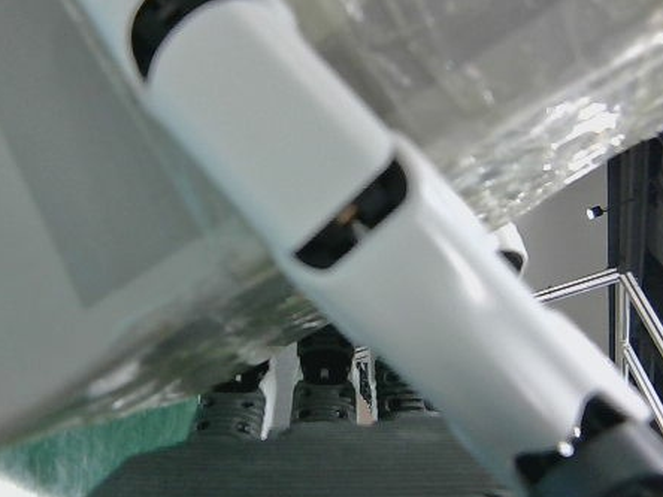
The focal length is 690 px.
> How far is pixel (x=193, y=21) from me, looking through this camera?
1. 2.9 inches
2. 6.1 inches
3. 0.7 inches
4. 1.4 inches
1. 2.9 inches
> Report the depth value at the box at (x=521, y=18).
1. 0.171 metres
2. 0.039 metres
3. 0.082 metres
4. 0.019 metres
3. 0.082 metres
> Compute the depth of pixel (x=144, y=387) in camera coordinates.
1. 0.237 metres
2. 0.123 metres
2. 0.123 metres
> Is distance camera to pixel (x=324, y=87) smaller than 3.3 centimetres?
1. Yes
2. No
2. No
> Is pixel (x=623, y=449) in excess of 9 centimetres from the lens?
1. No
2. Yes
1. No
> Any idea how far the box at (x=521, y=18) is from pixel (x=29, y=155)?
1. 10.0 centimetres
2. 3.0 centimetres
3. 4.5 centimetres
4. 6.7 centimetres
4. 6.7 centimetres
